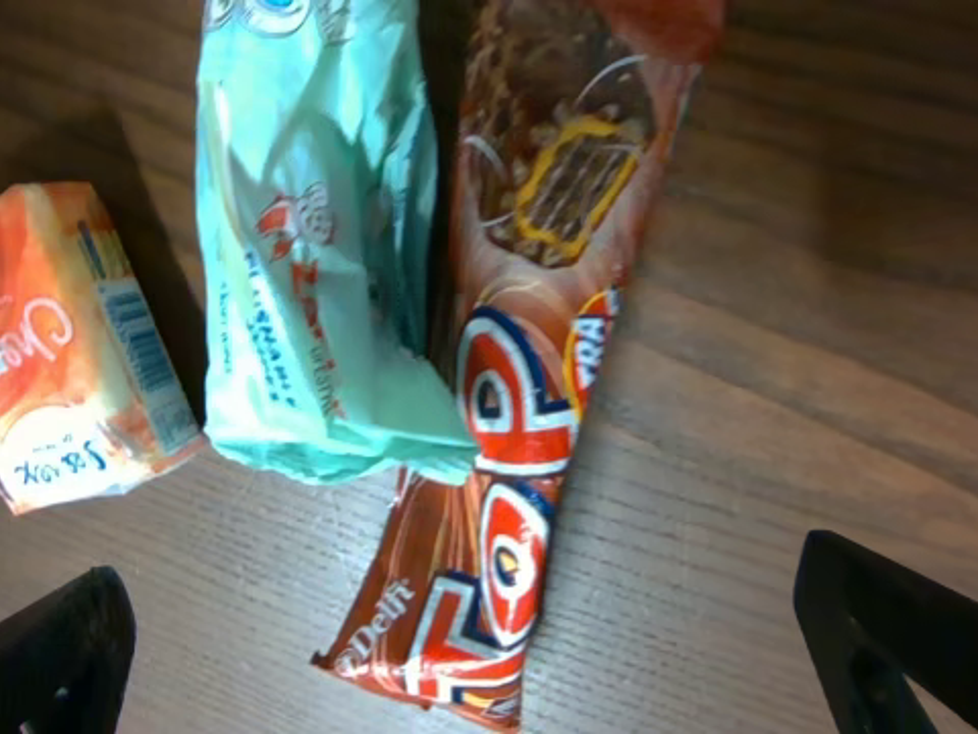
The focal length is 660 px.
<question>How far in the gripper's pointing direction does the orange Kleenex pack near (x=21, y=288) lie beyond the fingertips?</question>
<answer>7.1 centimetres</answer>
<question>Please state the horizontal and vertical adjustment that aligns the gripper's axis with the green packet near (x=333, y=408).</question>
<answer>2.1 centimetres to the left, 1.1 centimetres up</answer>
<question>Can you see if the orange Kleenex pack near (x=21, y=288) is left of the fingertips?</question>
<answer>yes</answer>
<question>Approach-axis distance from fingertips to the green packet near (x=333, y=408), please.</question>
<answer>3.9 centimetres</answer>
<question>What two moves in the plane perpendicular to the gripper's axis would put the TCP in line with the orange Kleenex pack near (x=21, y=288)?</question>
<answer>9.6 centimetres to the left, 2.5 centimetres up</answer>
